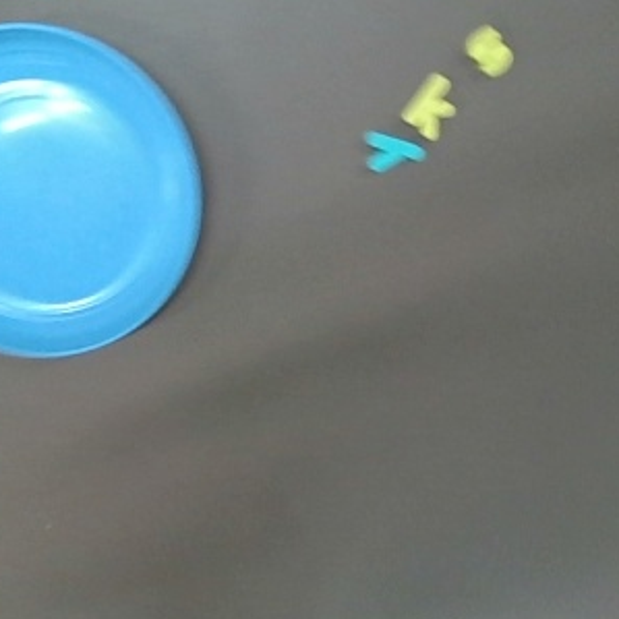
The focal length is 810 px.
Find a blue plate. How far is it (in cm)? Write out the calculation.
Location: (34, 183)
Opposite edges: (31, 25), (31, 355)
Apparent size = 355 - 25 = 330 px
Real size ≈ 19.6 cm
Distance from the camera = focal length × real size / apparent size = 810 × 19.6 / 330 = 48.1 cm
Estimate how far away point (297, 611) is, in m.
0.590
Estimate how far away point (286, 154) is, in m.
0.494
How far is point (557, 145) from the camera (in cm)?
49.6
